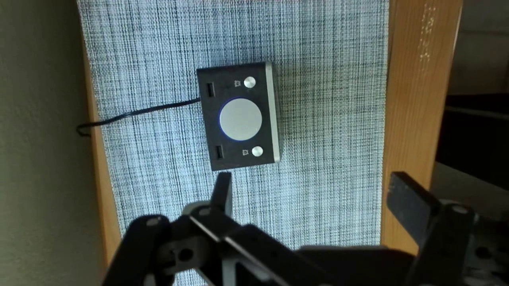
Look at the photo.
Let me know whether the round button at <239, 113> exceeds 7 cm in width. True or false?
False
